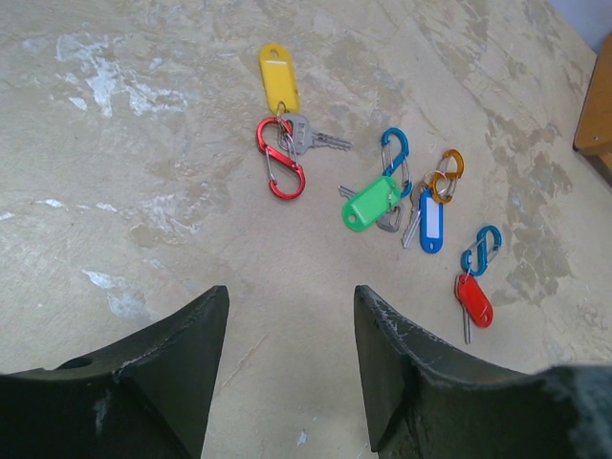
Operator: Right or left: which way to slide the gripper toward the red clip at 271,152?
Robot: Looks like left.
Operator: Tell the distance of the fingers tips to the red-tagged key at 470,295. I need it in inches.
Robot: It's 7.4 in.
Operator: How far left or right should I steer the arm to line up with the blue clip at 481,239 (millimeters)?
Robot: My estimate is 145 mm to the right.
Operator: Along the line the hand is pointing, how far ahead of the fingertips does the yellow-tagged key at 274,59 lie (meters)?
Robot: It's 0.159 m.
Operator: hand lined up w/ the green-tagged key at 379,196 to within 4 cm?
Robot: No
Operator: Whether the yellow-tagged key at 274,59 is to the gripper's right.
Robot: No
